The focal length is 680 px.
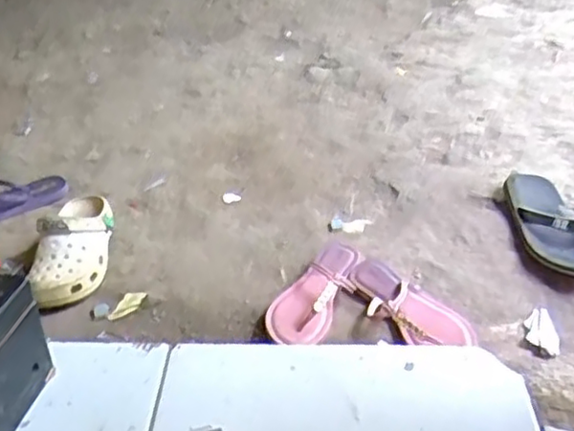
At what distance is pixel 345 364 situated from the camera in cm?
77.3

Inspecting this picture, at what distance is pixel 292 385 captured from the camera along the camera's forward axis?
0.75 m

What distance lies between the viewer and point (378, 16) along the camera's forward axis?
7.295 ft

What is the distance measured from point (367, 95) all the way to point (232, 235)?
22.83 inches

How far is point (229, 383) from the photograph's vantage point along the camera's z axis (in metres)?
0.75

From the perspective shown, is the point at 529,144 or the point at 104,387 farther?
the point at 529,144

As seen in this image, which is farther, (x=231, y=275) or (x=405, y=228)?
(x=405, y=228)

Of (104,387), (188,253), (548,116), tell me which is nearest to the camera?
(104,387)

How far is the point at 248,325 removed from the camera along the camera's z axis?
954mm

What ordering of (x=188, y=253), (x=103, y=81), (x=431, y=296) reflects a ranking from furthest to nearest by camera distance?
(x=103, y=81) > (x=188, y=253) > (x=431, y=296)

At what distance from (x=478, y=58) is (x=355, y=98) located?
325 millimetres

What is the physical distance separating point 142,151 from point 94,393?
72.1 cm

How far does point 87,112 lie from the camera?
62.58 inches

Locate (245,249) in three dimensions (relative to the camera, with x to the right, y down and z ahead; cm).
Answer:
(-6.7, 5.5, 110.9)

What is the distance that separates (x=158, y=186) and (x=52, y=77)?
673mm

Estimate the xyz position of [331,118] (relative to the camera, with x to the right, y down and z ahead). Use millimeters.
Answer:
(95, -207, 1459)

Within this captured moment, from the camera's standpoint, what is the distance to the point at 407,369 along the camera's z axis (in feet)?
2.51

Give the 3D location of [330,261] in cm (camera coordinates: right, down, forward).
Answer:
(6.5, 6.9, 101.8)

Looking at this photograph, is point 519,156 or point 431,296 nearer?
point 431,296

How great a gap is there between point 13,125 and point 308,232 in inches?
30.52

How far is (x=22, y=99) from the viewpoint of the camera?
166.1 cm

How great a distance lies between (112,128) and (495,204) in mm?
820

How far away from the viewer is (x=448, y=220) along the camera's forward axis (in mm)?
1100
